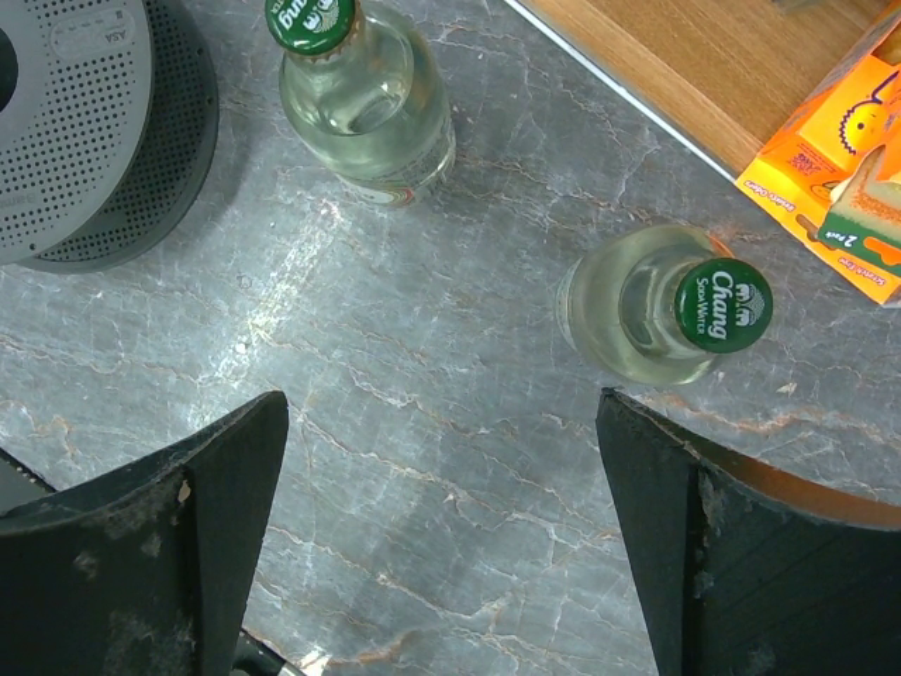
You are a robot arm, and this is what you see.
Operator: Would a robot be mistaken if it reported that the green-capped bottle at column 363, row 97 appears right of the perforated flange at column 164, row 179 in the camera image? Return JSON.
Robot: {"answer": "no"}
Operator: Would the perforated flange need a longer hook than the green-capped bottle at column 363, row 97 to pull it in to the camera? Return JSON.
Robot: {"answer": "yes"}
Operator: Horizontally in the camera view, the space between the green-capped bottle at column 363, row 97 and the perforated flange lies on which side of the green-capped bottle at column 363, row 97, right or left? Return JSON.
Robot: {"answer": "left"}
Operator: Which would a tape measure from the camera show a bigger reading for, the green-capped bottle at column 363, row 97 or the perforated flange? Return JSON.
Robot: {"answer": "the perforated flange"}
